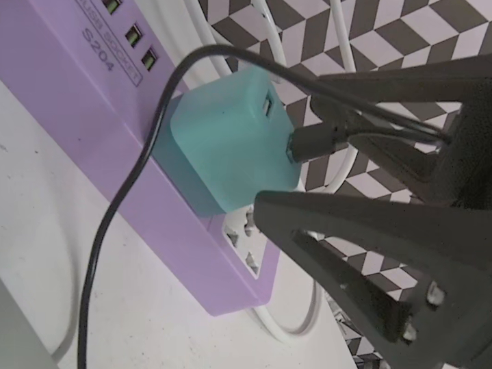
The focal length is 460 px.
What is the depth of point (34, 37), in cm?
15.7
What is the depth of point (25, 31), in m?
0.156
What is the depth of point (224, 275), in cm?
22.3
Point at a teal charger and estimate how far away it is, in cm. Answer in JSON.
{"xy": [221, 146], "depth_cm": 17.8}
